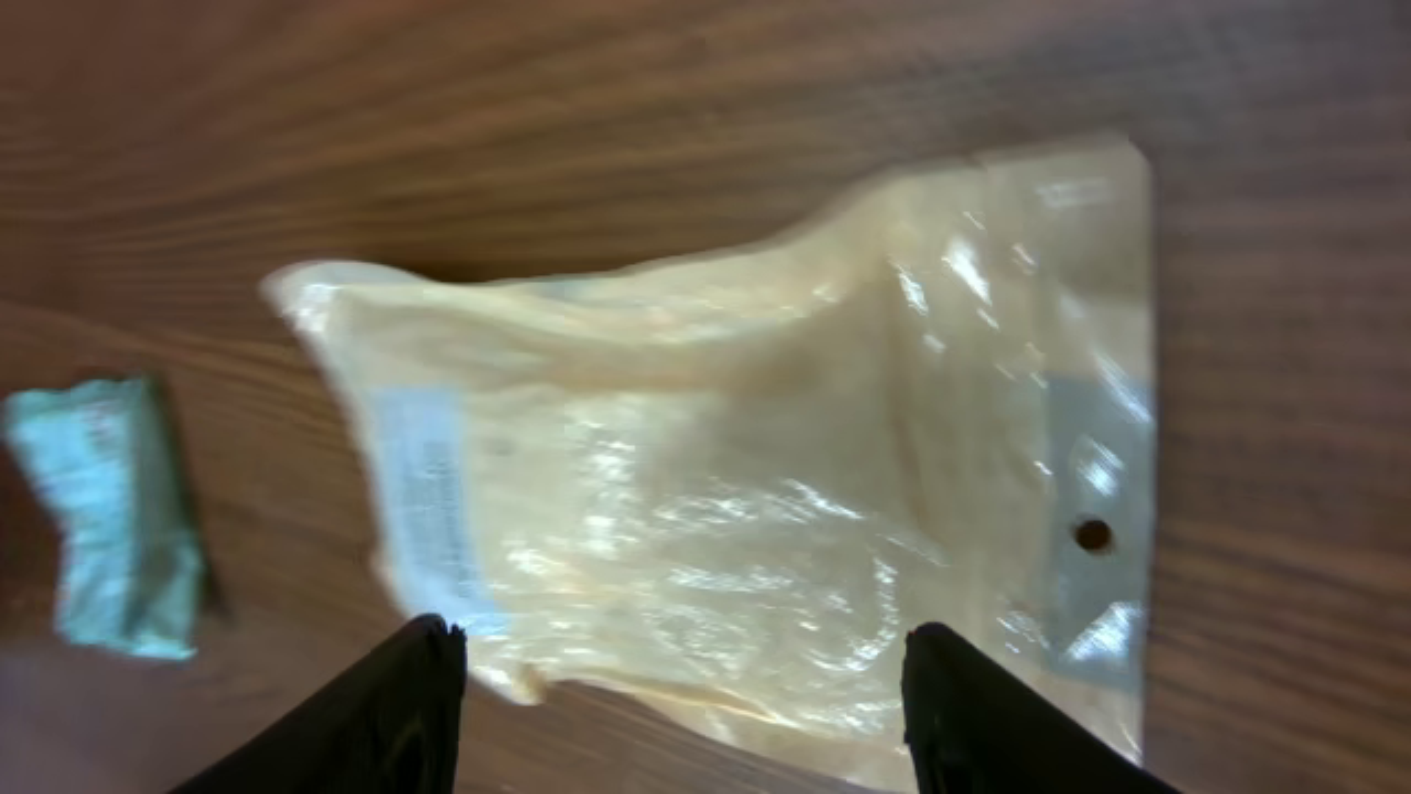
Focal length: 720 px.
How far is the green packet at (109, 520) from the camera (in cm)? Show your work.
Real size ≈ 12.1 cm
Edges: (75, 388), (145, 657)
Size in the image = √((145 − 75)² + (657 − 388)²) = 278 px
Distance from the camera = focal length × real size ÷ size in the image = 720 × 12.1 ÷ 278 = 31.3 cm
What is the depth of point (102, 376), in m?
0.321
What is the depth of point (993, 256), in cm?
14.7
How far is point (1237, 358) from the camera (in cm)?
14.5
